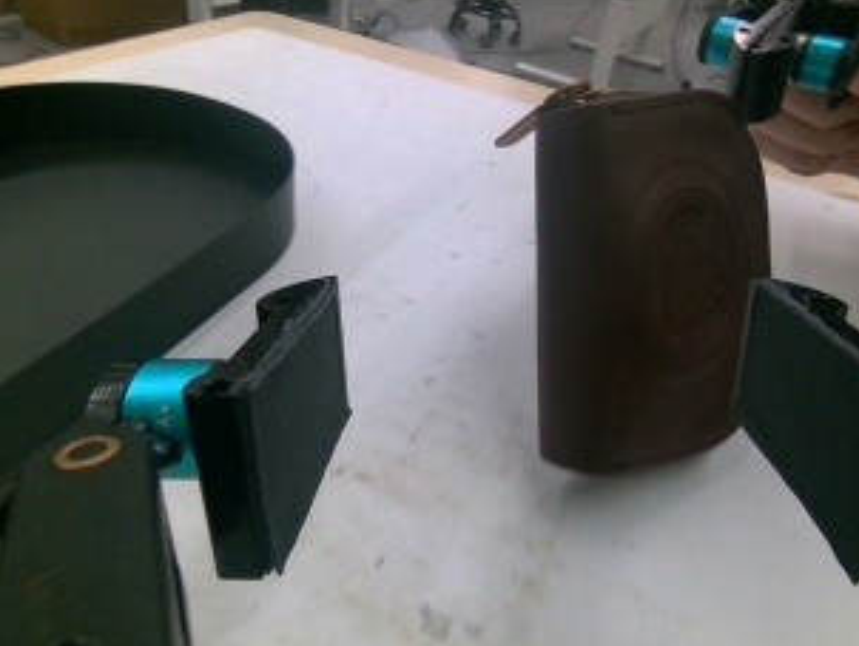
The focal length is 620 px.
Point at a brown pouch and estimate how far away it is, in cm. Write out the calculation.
Position in the image: (652, 192)
Endpoints: (644, 95), (659, 459)
Apparent size = sqrt((659 - 644)^2 + (459 - 95)^2) = 364 px
Physical size ≈ 10.6 cm
Depth = focal length * physical size / apparent size = 620 * 10.6 / 364 = 18.1 cm
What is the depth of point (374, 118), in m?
0.394
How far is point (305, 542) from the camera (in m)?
0.161
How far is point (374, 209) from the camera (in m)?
0.302
